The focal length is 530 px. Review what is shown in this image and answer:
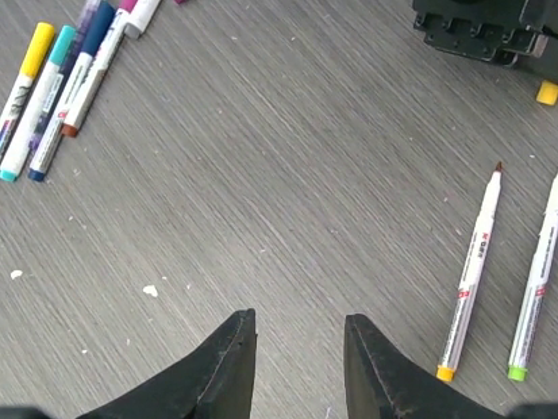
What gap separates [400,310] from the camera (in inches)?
12.52

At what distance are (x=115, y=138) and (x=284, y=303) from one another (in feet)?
0.565

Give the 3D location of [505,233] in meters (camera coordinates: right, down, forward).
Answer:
(0.137, 0.014, 0.313)

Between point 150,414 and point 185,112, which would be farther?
point 185,112

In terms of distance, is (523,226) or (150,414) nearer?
(150,414)

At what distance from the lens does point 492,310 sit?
0.305 meters

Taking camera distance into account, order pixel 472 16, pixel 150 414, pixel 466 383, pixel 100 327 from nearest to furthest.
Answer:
pixel 150 414 → pixel 472 16 → pixel 466 383 → pixel 100 327

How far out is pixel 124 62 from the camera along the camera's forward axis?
1.325 ft

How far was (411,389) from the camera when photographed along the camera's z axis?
0.085 metres

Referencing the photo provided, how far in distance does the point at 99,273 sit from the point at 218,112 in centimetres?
13.9

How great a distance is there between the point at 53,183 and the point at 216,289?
0.492 ft

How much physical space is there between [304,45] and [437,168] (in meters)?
0.125

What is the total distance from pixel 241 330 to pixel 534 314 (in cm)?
23.0

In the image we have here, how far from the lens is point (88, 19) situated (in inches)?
16.14

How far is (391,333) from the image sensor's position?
31.6 cm

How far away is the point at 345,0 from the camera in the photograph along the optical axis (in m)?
0.373

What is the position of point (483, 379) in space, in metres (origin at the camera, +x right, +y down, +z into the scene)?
(0.120, 0.099, 0.298)

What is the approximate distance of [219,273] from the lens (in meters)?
0.351

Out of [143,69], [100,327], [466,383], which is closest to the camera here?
[466,383]

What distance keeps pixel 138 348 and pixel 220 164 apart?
136 millimetres

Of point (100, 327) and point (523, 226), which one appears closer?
point (523, 226)

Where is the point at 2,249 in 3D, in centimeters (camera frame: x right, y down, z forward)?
(-20.2, 3.0, 39.5)

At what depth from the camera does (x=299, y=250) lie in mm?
342
